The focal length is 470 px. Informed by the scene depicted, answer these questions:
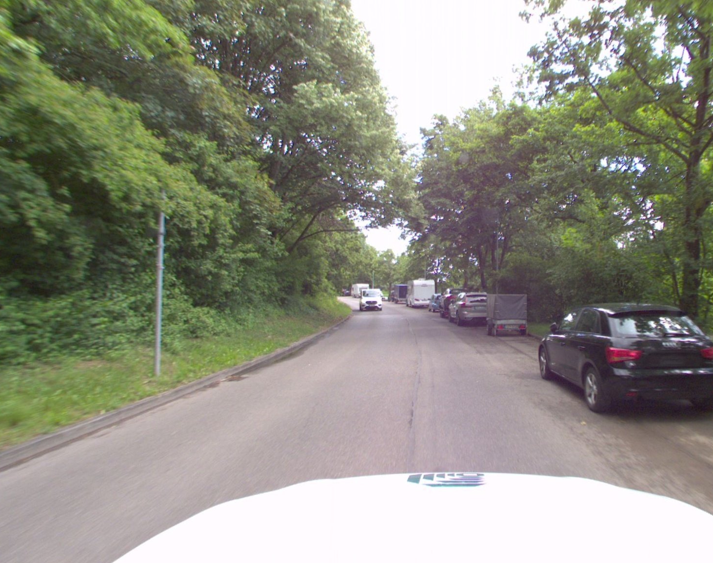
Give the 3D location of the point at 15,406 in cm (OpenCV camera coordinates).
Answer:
(-365, 137, 593)

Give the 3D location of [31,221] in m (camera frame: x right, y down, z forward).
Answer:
(-4.66, -0.86, 7.99)

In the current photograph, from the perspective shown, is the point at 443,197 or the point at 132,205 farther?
the point at 443,197

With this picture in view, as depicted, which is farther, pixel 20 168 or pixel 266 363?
pixel 266 363

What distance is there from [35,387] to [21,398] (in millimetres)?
523

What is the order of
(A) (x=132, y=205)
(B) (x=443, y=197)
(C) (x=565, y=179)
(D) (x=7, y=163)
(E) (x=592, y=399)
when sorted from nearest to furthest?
1. (E) (x=592, y=399)
2. (D) (x=7, y=163)
3. (A) (x=132, y=205)
4. (C) (x=565, y=179)
5. (B) (x=443, y=197)

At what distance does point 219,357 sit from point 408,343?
654cm

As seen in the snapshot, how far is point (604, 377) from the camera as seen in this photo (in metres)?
5.53

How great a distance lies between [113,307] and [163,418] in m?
3.20

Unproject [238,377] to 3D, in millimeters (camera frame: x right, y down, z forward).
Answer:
(-2190, 1865, 9742)

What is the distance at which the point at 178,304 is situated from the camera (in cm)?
1114

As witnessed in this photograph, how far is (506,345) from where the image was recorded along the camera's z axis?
44.7 ft

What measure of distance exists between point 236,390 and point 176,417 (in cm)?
177

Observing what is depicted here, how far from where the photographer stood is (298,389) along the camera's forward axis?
26.9ft

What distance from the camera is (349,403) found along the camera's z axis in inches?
270

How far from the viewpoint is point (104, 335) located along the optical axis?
884 centimetres

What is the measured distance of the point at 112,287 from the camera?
1011 cm

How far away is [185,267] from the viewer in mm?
12005

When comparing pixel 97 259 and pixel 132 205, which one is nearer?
pixel 132 205

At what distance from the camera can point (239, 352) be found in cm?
1183

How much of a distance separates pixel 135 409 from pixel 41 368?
1.67 meters

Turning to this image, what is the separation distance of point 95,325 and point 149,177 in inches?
105

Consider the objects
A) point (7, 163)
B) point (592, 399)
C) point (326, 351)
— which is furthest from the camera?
point (326, 351)
